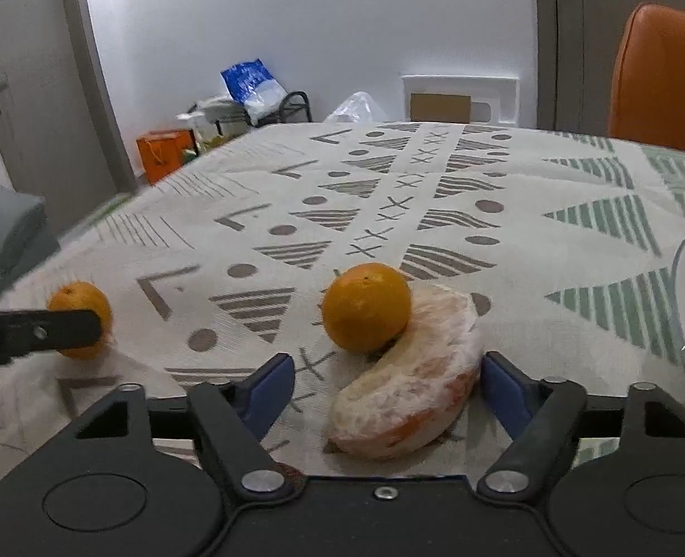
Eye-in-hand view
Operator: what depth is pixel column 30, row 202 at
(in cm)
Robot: Pixel column 30, row 202 sits about 115.6 cm away.
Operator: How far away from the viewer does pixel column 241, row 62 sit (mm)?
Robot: Close to 1799 mm.
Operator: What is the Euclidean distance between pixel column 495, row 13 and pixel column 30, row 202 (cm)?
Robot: That's roughly 179.3 cm.
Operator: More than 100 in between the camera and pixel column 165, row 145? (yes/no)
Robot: no
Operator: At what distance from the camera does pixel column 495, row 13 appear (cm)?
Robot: Roughly 120.4 cm from the viewpoint.
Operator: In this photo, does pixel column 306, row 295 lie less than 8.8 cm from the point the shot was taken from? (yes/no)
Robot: no
